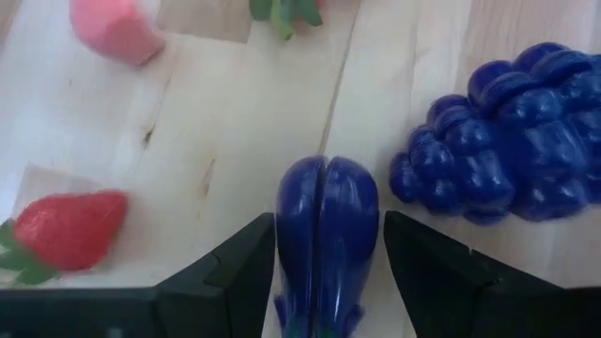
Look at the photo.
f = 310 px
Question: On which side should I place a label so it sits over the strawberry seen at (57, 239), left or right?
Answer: Left

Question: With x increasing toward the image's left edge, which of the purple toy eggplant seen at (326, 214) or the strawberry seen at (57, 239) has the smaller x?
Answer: The purple toy eggplant

